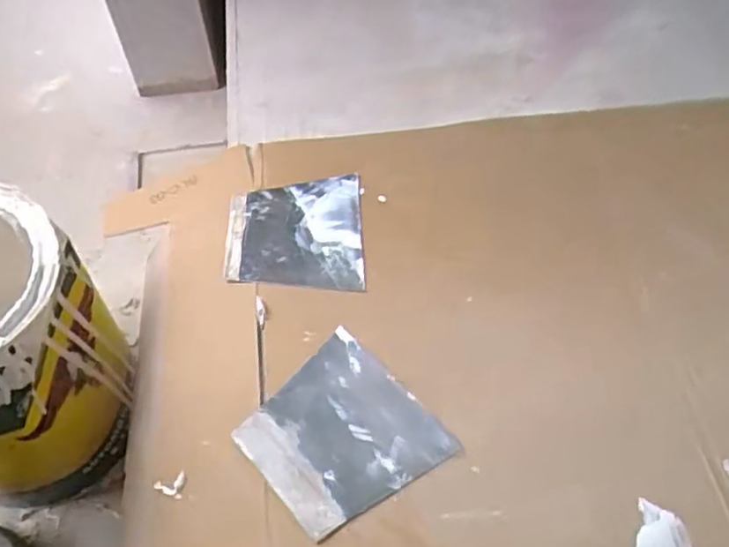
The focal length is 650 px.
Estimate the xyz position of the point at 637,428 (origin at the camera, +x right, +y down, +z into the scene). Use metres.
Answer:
(0.167, 0.094, 0.399)

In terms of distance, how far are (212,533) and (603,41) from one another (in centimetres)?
56.8

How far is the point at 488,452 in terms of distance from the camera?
1.288 ft

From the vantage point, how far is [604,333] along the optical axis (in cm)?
44.7

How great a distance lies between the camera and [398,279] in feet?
1.529

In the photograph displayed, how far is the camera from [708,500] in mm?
371

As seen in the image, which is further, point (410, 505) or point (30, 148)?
point (30, 148)

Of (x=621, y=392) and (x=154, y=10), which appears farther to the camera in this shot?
(x=154, y=10)

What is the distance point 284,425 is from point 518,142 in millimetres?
297

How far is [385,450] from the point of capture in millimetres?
391

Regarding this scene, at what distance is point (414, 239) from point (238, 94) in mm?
257

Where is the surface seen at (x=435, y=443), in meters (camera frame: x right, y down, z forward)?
(0.043, 0.103, 0.395)

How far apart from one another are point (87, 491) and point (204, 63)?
586 millimetres

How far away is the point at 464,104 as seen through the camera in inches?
22.08

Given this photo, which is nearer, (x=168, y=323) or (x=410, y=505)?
(x=410, y=505)

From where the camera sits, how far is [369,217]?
50.8cm

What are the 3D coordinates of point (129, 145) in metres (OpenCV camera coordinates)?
(-0.276, -0.151, 0.768)

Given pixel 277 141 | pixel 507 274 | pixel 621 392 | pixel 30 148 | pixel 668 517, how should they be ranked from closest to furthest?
pixel 668 517
pixel 621 392
pixel 507 274
pixel 277 141
pixel 30 148

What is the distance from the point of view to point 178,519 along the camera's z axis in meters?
0.383

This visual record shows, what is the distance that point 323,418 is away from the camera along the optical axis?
403 mm

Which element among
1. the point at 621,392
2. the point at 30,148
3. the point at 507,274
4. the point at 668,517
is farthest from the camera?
the point at 30,148

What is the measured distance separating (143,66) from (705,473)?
2.880 feet

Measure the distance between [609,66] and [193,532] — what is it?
53.1 centimetres
